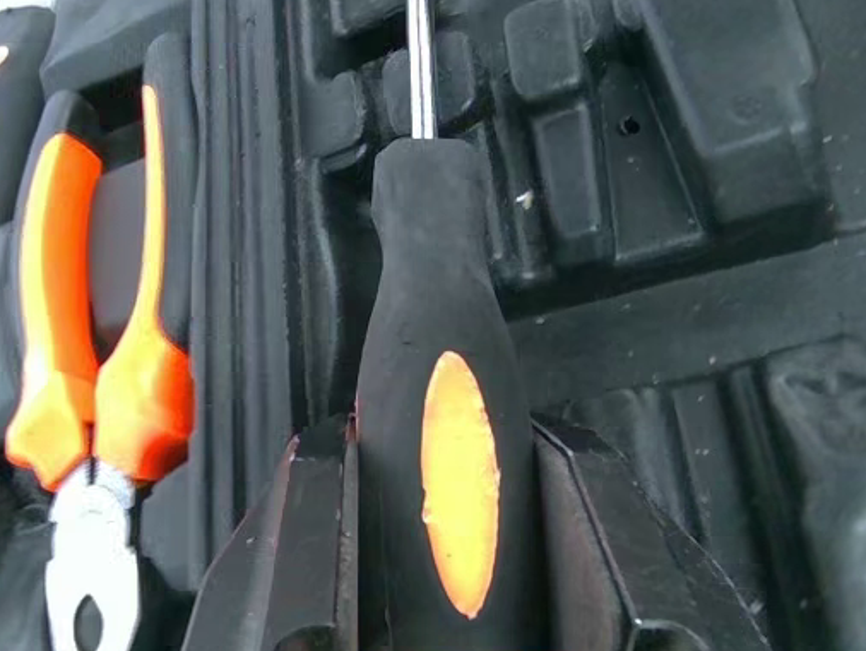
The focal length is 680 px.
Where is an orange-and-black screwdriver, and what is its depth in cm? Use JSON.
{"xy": [454, 646], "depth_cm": 7.4}
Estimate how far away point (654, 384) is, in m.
0.107
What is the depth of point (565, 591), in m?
0.071
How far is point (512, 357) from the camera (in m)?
0.087
